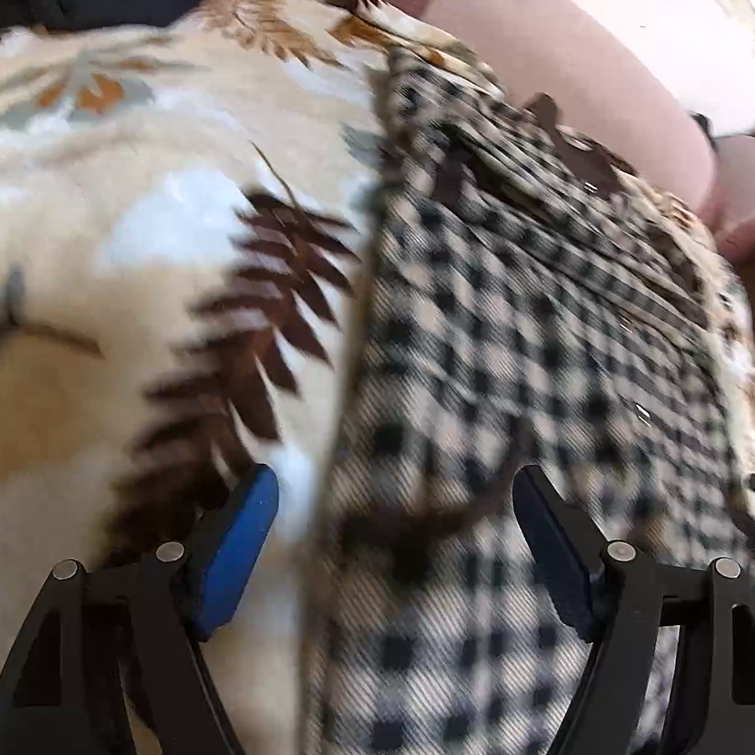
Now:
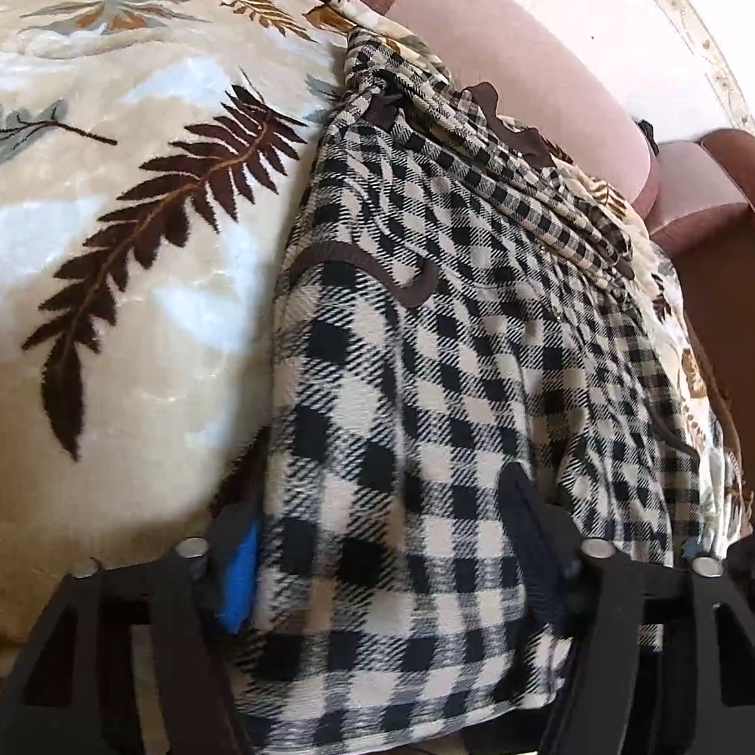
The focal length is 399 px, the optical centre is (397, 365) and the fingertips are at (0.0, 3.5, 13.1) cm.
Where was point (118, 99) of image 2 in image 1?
[91, 261]
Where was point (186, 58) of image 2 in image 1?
[168, 174]
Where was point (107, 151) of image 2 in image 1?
[91, 372]
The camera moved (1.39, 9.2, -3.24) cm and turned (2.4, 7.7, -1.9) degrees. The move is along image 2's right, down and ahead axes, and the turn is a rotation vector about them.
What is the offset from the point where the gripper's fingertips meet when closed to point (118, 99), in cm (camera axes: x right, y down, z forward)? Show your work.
In image 1: (91, 261)
Lens distortion: too large to triangulate
Estimated depth ≈ 12.0 cm
Right of the camera ≈ -13.1 cm
Down from the camera ≈ -12.5 cm
Offset = (right, down, depth) − fingertips = (-13.1, -12.5, 12.0) − (0.0, 3.5, 13.1) = (-13.1, -16.0, -1.1) cm
Would closing now pinch that exact spot? no
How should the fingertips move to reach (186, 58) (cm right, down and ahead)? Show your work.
In image 1: (168, 174)
Lens distortion: too large to triangulate
Estimated depth ≈ 13.9 cm
Right of the camera ≈ -11.0 cm
Down from the camera ≈ -16.1 cm
Offset = (right, down, depth) − fingertips = (-11.0, -16.1, 13.9) − (0.0, 3.5, 13.1) = (-11.0, -19.6, 0.8) cm
Would closing now pinch that exact spot? no
